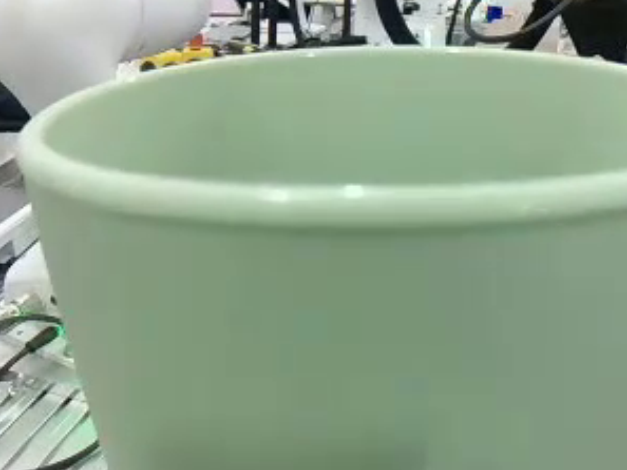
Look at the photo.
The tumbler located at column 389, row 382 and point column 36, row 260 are 75.5 centimetres apart.
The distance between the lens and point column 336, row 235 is 5.4 centimetres.
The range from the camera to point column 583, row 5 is 49.5 centimetres.
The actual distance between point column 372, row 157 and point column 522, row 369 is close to 7.3 centimetres.
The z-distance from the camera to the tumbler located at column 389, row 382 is 5.9 centimetres.
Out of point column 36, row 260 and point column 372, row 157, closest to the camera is point column 372, row 157.
